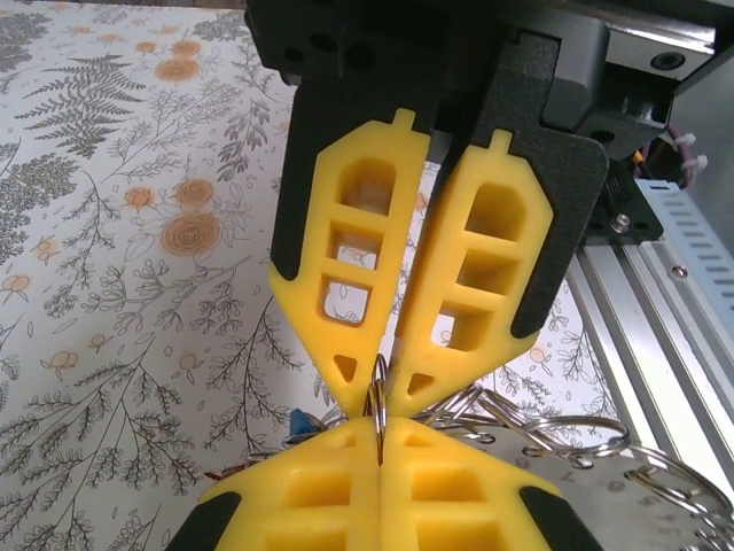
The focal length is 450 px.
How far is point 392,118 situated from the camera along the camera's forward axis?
3.28 inches

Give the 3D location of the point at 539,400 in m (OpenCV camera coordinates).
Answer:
(0.095, 0.069, 0.250)

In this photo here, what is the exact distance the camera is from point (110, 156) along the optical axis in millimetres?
348

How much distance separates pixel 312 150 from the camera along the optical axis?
0.08 m

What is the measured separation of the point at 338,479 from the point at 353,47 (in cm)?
7.8

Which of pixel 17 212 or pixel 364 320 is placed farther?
pixel 17 212

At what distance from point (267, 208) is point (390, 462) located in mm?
276

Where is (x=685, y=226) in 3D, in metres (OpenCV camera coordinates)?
(0.243, -0.038, 0.342)

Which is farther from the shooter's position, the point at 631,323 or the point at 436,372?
the point at 631,323

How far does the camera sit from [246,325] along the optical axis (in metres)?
0.27

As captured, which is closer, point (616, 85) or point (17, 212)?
point (616, 85)

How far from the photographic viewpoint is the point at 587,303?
0.960ft

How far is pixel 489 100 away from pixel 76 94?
443mm

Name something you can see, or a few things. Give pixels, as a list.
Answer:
- keyring (379, 396)
- keys (301, 427)
- flat silver tag (596, 488)

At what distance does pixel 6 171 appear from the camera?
330 mm

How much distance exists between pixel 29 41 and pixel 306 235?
53.1cm

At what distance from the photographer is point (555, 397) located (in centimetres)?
25.1

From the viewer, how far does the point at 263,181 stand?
34.1 cm
